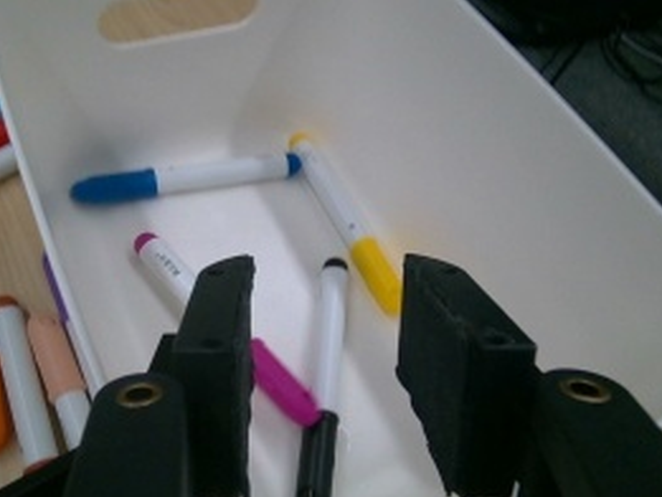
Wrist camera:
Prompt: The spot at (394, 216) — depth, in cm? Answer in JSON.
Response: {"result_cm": 33.1}

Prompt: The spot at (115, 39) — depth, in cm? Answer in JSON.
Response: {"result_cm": 39.8}

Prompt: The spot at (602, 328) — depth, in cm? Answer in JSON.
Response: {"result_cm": 22.8}

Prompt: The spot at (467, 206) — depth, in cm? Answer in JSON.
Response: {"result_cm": 27.8}

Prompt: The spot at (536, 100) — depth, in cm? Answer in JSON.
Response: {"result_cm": 22.2}

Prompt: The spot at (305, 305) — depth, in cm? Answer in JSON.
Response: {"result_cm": 30.7}

